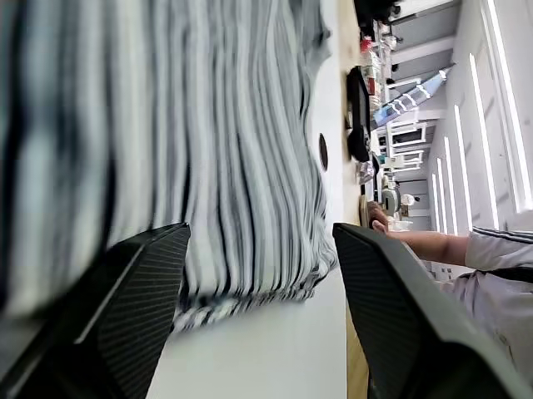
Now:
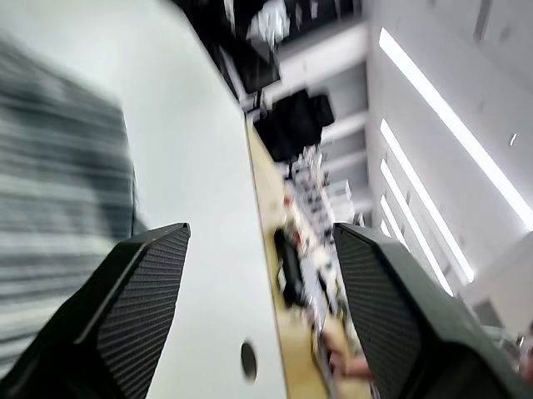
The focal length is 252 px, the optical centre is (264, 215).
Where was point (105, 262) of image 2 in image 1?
on the gripper
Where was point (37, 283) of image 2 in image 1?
out of view
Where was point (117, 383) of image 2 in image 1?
on the gripper
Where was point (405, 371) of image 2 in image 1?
on the gripper
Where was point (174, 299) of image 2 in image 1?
on the gripper
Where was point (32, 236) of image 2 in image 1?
out of view
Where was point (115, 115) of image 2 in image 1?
out of view
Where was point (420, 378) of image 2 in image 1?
on the gripper
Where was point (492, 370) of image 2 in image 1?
on the gripper
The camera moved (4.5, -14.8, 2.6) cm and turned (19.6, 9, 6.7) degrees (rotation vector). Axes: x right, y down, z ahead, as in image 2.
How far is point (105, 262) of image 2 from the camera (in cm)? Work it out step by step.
Same point in image 1: it moves with the camera, so can't triangulate
Depth by eye: about 6.4 cm
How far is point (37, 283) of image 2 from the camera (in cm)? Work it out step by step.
Same point in image 1: out of view, so can't triangulate
Depth by eye: about 13.4 cm
